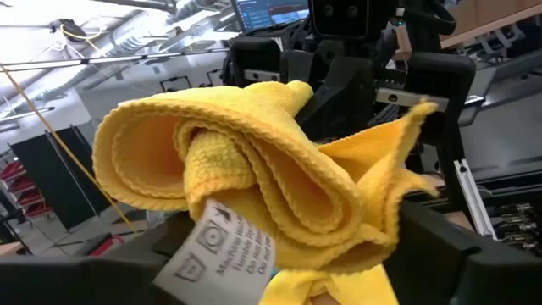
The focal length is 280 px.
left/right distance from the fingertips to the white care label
2.3 cm left.
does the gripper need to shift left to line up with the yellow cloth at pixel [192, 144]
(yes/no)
Yes.
